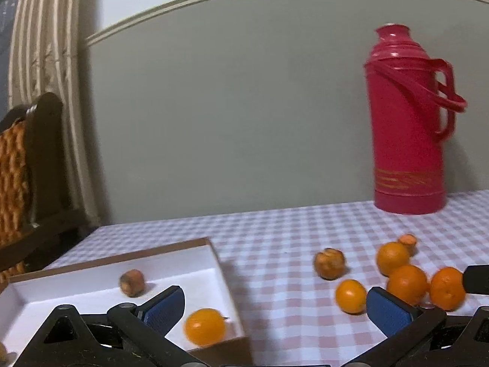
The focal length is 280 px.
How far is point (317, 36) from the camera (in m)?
0.518
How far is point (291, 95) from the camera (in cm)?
56.4
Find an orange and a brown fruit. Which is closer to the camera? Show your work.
Orange: at (407, 282), depth ≈ 22.1 cm
Brown fruit: at (328, 264), depth ≈ 29.8 cm
Depths: 22.1 < 29.8
Answer: orange
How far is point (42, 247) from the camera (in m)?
0.463
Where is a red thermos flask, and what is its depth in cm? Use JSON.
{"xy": [406, 101], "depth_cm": 41.1}
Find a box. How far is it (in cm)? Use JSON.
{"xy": [91, 284], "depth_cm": 30.7}
